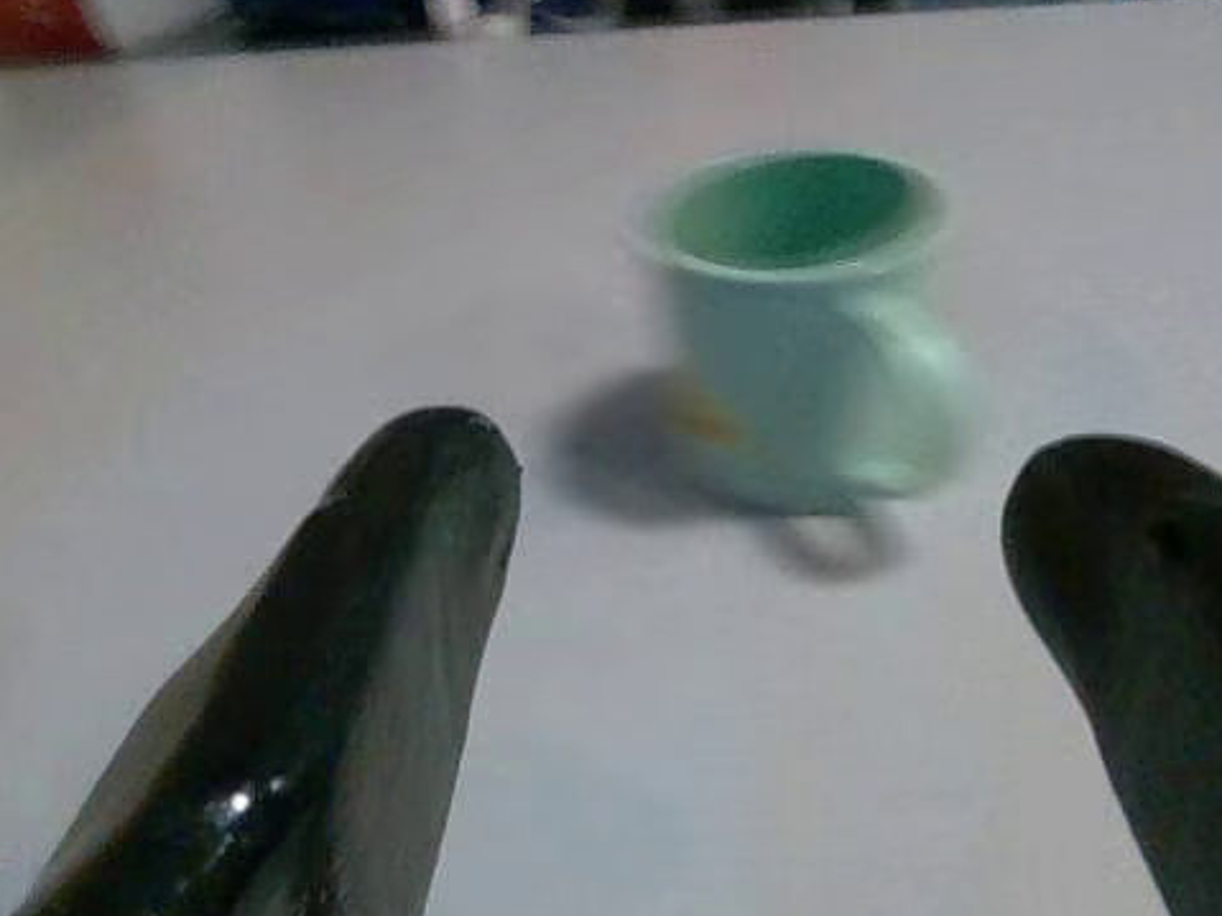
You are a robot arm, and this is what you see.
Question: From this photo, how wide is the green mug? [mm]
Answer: 68mm

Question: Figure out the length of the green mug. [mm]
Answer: 107mm

